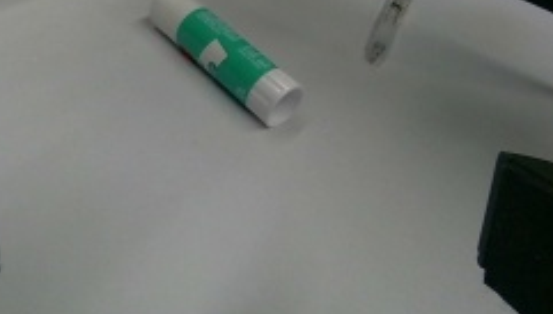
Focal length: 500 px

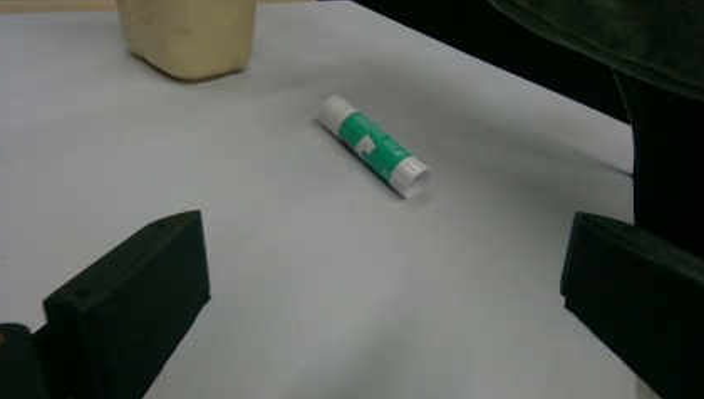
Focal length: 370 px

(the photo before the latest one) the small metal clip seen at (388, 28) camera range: 15.2 inches
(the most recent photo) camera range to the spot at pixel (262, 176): 9.0 inches
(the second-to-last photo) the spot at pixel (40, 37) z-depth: 9.3 inches
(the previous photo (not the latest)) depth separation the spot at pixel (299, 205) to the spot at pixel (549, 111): 6.2 inches
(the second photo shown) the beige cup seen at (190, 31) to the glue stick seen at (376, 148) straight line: 6.2 inches
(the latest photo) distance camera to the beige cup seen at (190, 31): 10.2 inches
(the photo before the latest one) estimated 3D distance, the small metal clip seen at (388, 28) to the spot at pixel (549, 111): 4.8 inches
